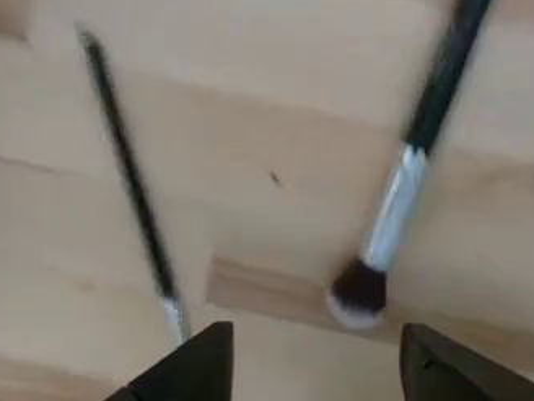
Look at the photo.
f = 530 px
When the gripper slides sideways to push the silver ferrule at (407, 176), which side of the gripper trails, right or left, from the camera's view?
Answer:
left
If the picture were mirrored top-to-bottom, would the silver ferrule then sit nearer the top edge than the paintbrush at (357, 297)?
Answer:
no
